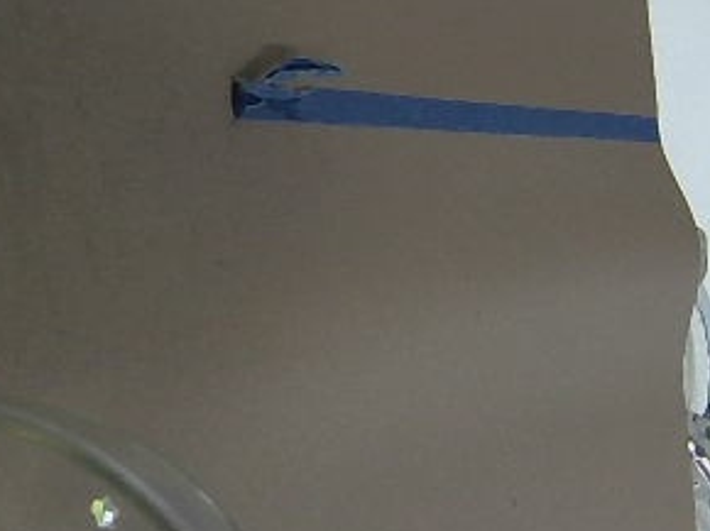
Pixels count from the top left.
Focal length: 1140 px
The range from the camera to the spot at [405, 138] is 33.5 cm.
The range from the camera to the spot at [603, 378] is 40.8 cm.
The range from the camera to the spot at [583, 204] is 40.6 cm.
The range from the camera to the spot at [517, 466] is 36.7 cm.
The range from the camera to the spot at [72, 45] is 24.9 cm.
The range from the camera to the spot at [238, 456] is 28.0 cm.
